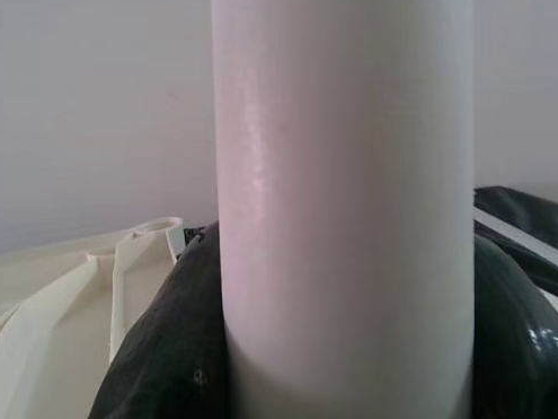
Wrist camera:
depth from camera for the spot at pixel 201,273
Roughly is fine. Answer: 3 in
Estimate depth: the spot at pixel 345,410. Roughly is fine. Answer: 2 in
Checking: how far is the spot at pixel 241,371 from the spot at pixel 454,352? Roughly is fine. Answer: 1 in
